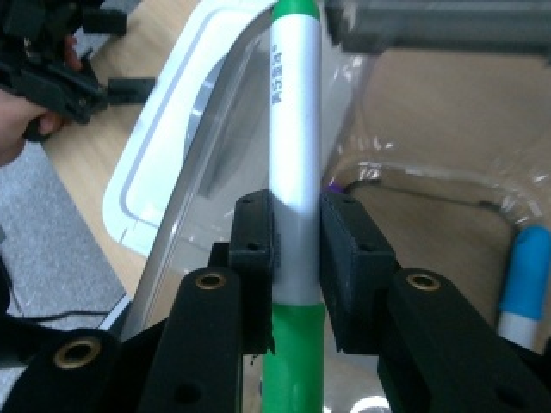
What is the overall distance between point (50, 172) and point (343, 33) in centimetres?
134.6

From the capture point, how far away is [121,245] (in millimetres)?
298

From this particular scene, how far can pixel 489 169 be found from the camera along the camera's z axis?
0.228 m

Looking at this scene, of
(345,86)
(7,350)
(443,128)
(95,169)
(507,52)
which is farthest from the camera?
(7,350)

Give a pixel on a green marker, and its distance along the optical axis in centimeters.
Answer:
[293,129], 11.2 centimeters

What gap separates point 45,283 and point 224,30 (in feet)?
3.663

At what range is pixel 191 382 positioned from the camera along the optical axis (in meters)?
0.049

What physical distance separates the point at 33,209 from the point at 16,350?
37.46 inches

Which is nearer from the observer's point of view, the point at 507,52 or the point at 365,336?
the point at 365,336

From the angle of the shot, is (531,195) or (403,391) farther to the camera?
(531,195)

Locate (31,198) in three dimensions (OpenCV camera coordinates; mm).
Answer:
(-836, -27, 1237)

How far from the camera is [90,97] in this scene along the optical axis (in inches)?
11.32

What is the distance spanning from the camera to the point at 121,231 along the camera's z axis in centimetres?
29.3

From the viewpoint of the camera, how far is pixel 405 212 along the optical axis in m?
0.237

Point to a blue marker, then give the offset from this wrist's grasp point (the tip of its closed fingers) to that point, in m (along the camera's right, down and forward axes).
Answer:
(526, 272), offset (0.122, 0.027, 0.080)

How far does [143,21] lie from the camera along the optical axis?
36.4 cm

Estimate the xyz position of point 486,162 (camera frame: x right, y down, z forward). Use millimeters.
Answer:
(126, -26, 230)

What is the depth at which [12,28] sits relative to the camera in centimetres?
25.2

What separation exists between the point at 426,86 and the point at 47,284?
122.5 cm
